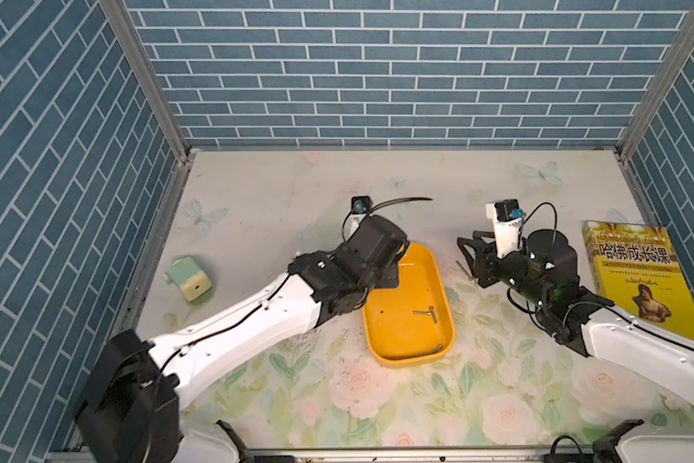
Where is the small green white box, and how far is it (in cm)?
(186, 273), 91.9 cm
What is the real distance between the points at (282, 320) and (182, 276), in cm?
49.0
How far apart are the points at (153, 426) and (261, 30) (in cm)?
81.7
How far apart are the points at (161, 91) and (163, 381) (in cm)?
87.1
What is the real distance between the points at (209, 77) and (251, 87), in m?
0.099
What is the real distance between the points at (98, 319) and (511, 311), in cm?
82.2
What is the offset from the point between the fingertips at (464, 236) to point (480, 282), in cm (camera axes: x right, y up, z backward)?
1.2, -6.7, 8.6
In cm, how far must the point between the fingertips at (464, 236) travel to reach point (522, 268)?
14.8
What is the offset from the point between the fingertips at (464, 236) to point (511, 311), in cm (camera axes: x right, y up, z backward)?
11.0, -16.1, -8.9
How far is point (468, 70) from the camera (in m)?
1.087
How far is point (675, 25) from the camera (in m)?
1.011
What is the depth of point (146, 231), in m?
1.111
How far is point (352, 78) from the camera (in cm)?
110.4
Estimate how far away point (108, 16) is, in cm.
94.5
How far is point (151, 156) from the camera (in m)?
1.130
